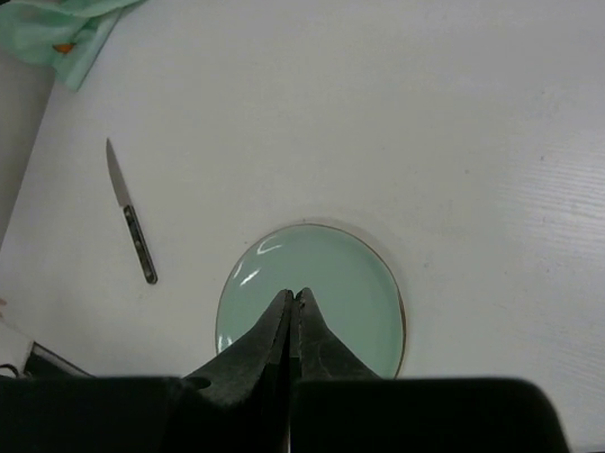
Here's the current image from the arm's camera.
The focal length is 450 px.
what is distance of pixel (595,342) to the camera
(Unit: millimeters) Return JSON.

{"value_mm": 321}

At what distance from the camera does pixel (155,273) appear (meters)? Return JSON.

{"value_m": 0.541}

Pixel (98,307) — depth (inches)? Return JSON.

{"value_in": 22.8}

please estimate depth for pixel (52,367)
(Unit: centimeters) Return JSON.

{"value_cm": 59.2}

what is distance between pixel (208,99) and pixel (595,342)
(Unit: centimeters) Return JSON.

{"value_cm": 47.4}

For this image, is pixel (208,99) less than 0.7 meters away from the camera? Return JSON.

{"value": true}

